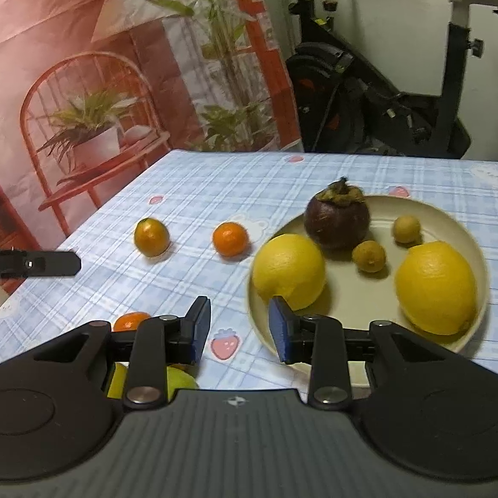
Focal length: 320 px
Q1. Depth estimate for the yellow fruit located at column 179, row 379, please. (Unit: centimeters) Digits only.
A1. 18.9

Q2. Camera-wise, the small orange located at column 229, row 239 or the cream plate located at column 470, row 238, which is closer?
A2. cream plate

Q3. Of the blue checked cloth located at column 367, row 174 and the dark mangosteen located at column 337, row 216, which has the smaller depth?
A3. dark mangosteen

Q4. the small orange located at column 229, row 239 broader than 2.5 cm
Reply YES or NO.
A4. YES

